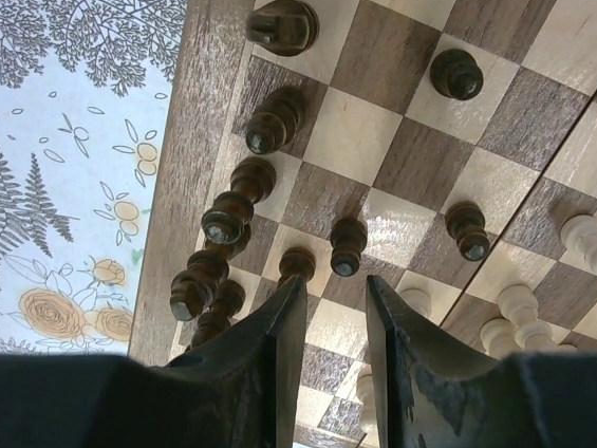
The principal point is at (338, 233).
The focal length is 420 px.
How is the dark pawn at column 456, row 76 positioned relative to the gripper's fingertips? Answer with x, y, z in metres, where the camera axes are x right, y down, z forward.

(0.037, -0.066, -0.028)

What move, in metres along the camera axes (x right, y down, z forward), would bring the gripper's fingertips exactly to the dark brown wooden chessman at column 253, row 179?

(-0.030, -0.040, 0.006)

